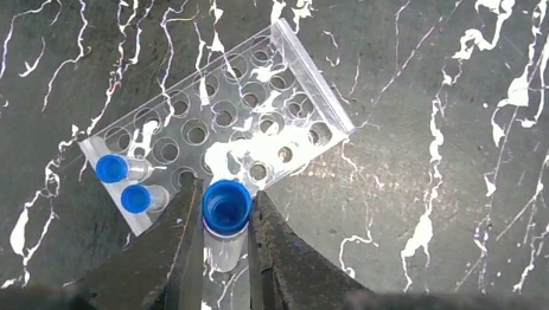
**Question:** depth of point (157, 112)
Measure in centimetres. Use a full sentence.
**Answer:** Point (157, 112) sits 31 cm from the camera.

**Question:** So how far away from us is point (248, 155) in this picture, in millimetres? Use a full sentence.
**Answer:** Point (248, 155) is at a depth of 312 mm.

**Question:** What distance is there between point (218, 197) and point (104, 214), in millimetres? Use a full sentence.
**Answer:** The vector from point (218, 197) to point (104, 214) has a length of 183 mm.

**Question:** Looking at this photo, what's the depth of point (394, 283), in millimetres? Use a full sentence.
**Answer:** The depth of point (394, 283) is 318 mm.

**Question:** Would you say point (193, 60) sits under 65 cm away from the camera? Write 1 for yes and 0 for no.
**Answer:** 1

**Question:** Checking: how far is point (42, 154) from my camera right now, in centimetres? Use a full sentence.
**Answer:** The estimated depth of point (42, 154) from the camera is 30 cm.

